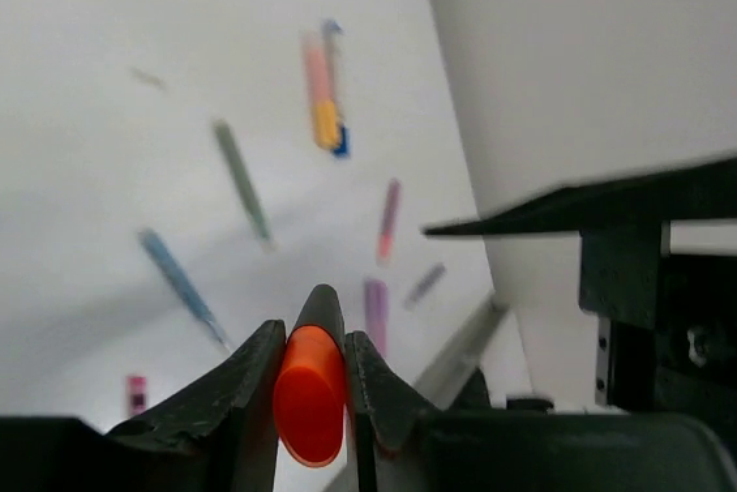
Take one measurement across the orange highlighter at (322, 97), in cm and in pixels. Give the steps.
True size ≈ 12.3 cm
Endpoints: (315, 36), (329, 149)
Size in pixels = √((329 − 315)² + (149 − 36)²) = 114 px
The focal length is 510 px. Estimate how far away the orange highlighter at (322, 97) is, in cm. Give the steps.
Depth = focal length × true size / size in pixels = 510 × 12.3 / 114 = 55.0 cm
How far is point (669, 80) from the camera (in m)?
0.687
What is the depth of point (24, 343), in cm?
29.1
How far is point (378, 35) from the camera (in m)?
0.638
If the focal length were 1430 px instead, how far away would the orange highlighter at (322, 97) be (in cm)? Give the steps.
Depth = focal length × true size / size in pixels = 1430 × 12.3 / 114 = 154.3 cm
